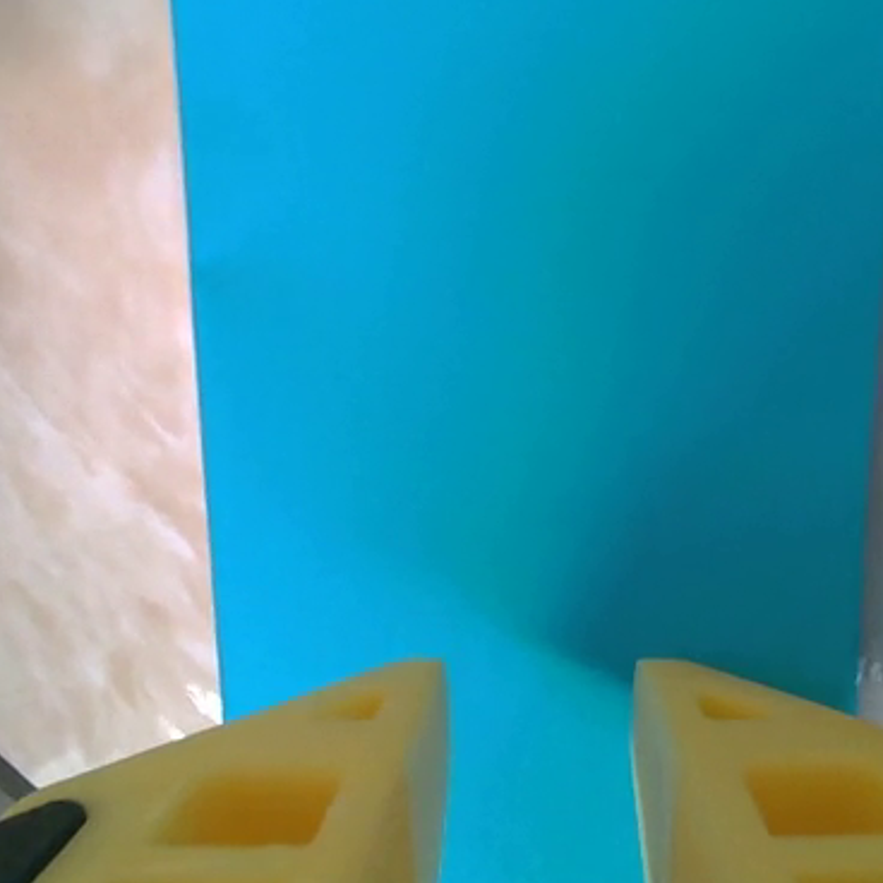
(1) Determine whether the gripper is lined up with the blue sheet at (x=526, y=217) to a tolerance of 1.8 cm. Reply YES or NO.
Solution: NO
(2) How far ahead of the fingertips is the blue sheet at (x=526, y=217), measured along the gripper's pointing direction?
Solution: 4.1 cm or so.
